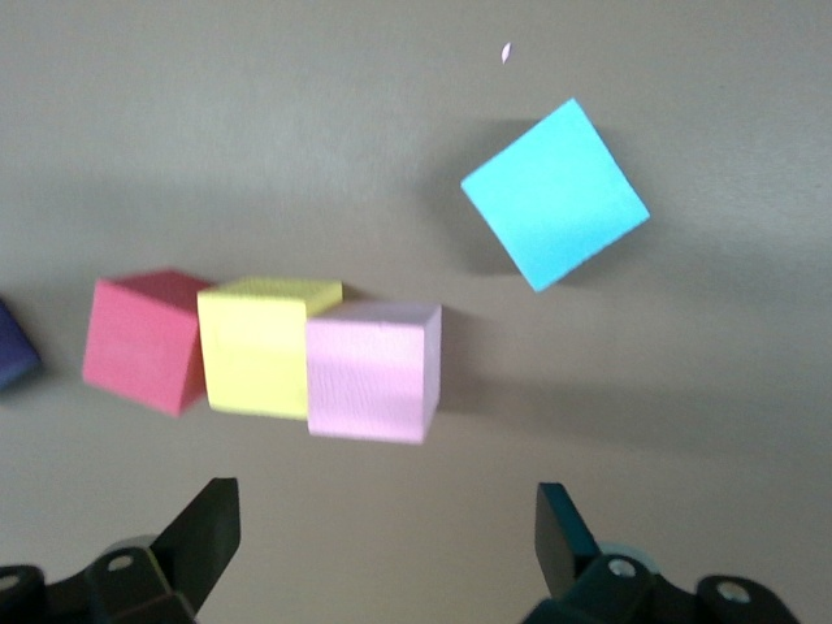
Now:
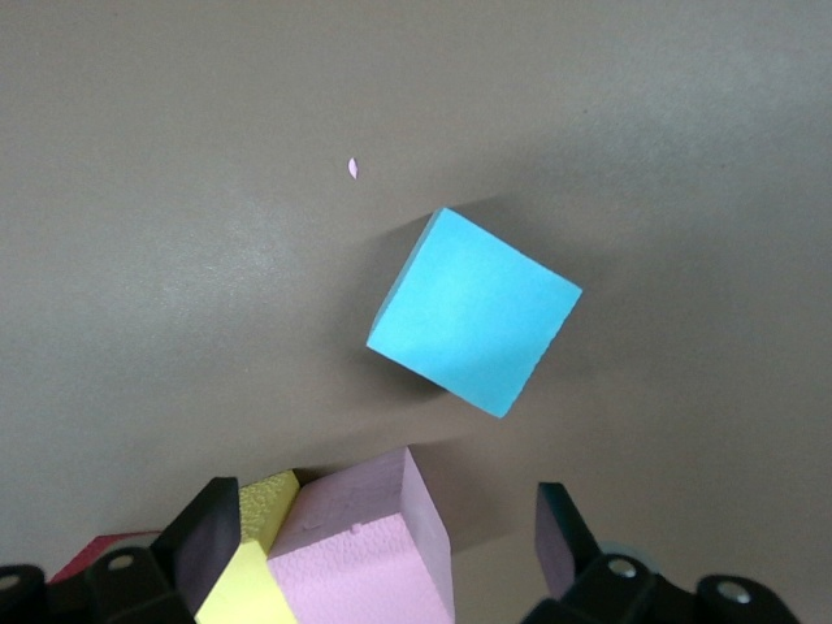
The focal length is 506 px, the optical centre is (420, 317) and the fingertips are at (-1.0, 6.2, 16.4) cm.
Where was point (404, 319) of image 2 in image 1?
[500, 175]
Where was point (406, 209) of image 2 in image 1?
[533, 107]
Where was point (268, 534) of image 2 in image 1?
[312, 308]
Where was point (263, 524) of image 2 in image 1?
[311, 298]
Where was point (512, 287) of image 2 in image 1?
[596, 187]
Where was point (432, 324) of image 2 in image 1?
[519, 190]
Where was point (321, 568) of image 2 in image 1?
[344, 344]
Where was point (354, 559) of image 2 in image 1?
[372, 349]
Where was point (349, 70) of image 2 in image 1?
out of view
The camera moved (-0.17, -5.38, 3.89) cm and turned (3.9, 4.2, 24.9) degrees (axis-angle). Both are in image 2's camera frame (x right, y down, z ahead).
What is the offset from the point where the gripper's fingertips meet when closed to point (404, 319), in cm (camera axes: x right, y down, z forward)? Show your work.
In image 1: (500, 175)
Lens distortion: small
Without the rotation = (500, 175) rotated by (-3.9, -4.2, -24.9) degrees = (404, 199)
Disparity in y = 199 − 319 = -120 px
Pixels from centre = 199 − 317 = -118 px
Depth = (focal length × move down − pixels from centre × move ahead) / disparity = (506 × (-5.38) − (-118) × 3.89) / (-120) = (-2722.28 − (-459.02)) / (-120) = -2263.26 / (-120) = 18.9 cm
Right of the camera = (x − centre x) × depth / focal length = (404 − 420) × 18.9 / 506 = -0.6 cm
Down from the camera = (y − centre y) × depth / focal length = (319 − 317) × 18.9 / 506 = 0.1 cm
From the fingertips = (right, down, depth) − fingertips = (-0.6, 0.1, 18.9) − (-1.0, 6.2, 16.4) = (0.4, -6.1, 2.5) cm
Between the fingers? no
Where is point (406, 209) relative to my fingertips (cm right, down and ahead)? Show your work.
In image 1: (533, 107)
Lens distortion: small
Without the rotation = (533, 107) rotated by (-3.9, -4.2, -24.9) degrees = (405, 128)
Disparity in y = 128 − 209 = -81 px
Pixels from centre = 128 − 317 = -189 px
Depth = (focal length × move down − pixels from centre × move ahead) / disparity = (506 × (-5.38) − (-189) × 3.89) / (-81) = (-2722.28 − (-735.21)) / (-81) = -1987.07 / (-81) = 24.5 cm
Right of the camera = (x − centre x) × depth / focal length = (406 − 420) × 24.5 / 506 = -0.7 cm
Down from the camera = (y − centre y) × depth / focal length = (209 − 317) × 24.5 / 506 = -5.2 cm
From the fingertips = (right, down, depth) − fingertips = (-0.7, -5.2, 24.5) − (-1.0, 6.2, 16.4) = (0.3, -11.4, 8.1) cm
Between the fingers? no
